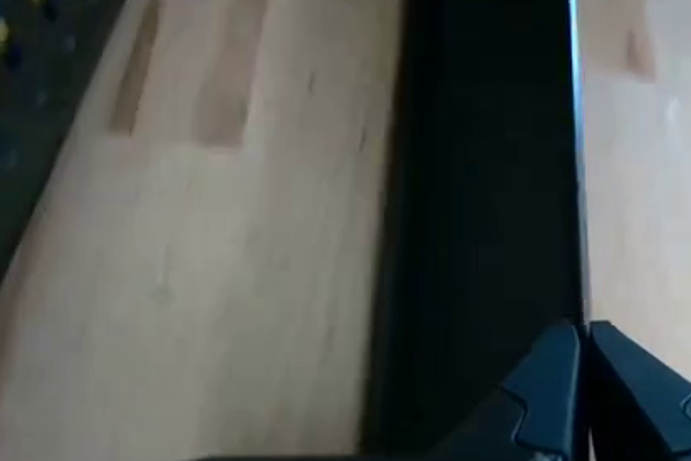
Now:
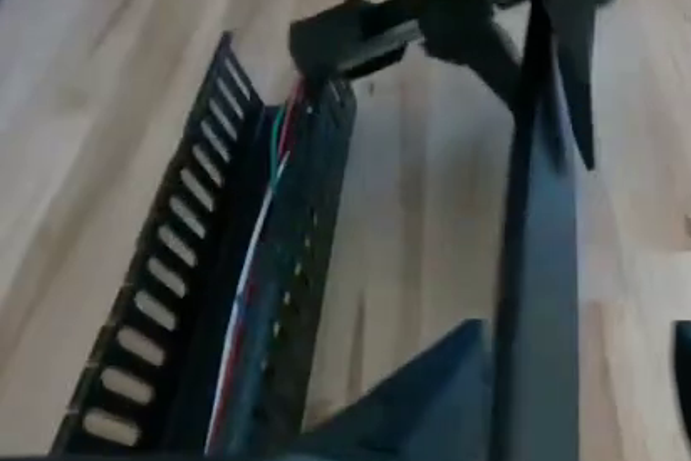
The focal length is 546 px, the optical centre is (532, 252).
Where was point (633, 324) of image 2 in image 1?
hidden
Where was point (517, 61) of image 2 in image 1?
out of view
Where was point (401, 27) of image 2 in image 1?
moved
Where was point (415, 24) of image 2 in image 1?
moved
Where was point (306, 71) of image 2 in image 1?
moved
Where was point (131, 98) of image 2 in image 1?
out of view
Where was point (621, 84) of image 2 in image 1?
out of view
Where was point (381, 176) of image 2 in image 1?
out of view
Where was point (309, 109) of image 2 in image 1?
out of view
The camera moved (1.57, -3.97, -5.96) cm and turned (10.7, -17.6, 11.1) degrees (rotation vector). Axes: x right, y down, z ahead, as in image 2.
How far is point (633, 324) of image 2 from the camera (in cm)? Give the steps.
Same point in image 1: hidden, so can't triangulate
Depth by eye ≈ 22.8 cm
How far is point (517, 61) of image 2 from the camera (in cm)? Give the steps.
Same point in image 1: out of view, so can't triangulate
Depth by eye ≈ 22.9 cm
